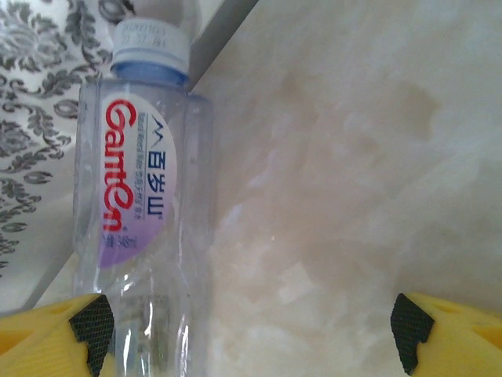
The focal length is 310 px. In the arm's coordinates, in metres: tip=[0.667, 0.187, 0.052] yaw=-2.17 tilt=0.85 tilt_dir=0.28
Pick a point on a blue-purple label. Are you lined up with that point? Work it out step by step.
Blue-purple label: pixel (142, 123)
Spot straight below the gripper: (308, 287)
Offset right in the image ≈ -0.044 m
Offset up in the image ≈ 0.063 m
Image right, in the arm's axes = (cos(yaw), sin(yaw)) = (cos(-2.17), sin(-2.17)) = (-0.564, -0.826)
Image up, in the arm's axes = (-sin(yaw), cos(yaw)) = (0.826, -0.564)
Move = offset right × image right + offset up × image up = -0.044 × (-0.564, -0.826) + 0.063 × (0.826, -0.564) = (0.077, 0.001) m
New position = tip + move = (0.667, 0.187) + (0.077, 0.001) = (0.744, 0.188) m
Length of the move = √(0.077² + 0.001²) = 0.077 m
Lined up (within 0.02 m)? 0.077 ≥ 0.02, so no
